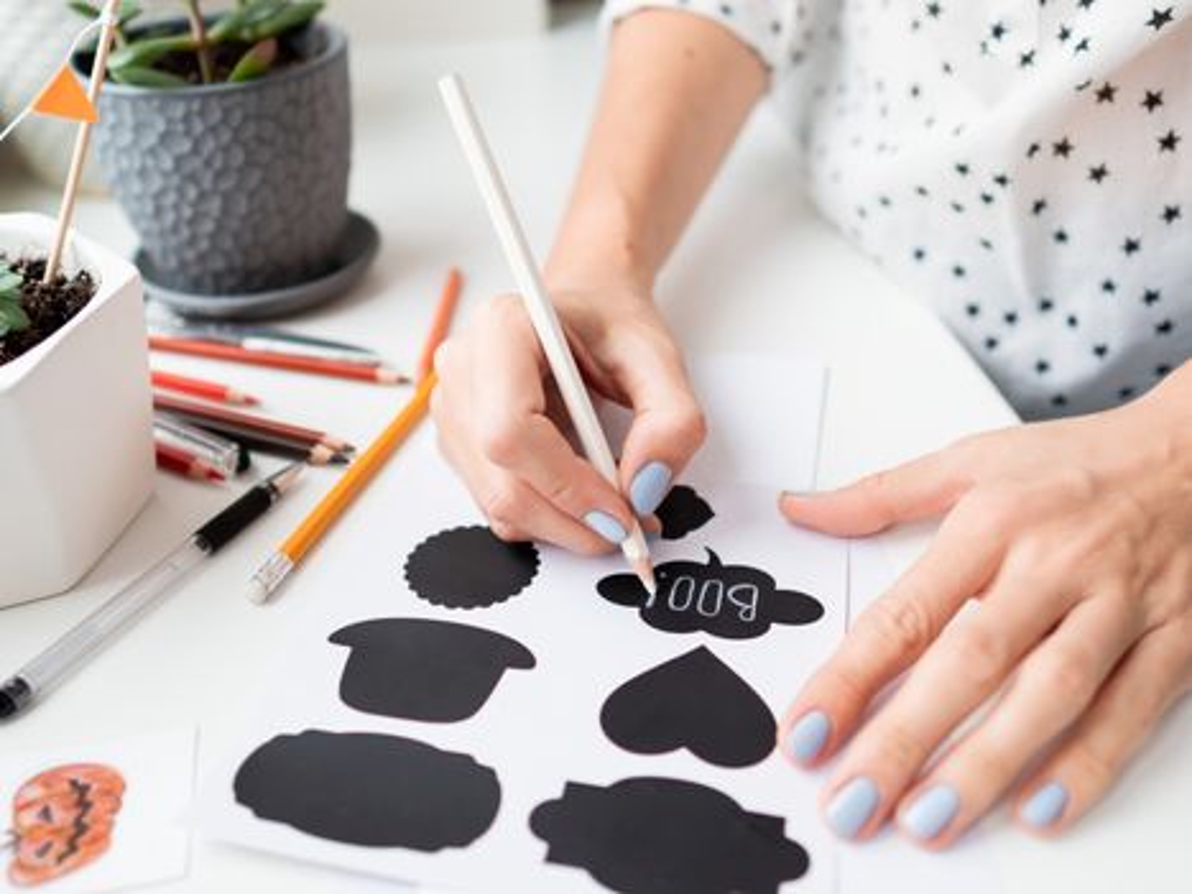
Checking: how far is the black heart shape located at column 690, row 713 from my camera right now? 518 mm
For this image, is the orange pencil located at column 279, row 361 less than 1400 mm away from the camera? yep
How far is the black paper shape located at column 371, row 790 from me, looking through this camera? 498 mm
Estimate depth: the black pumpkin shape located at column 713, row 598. 560 mm
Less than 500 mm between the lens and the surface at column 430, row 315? nope
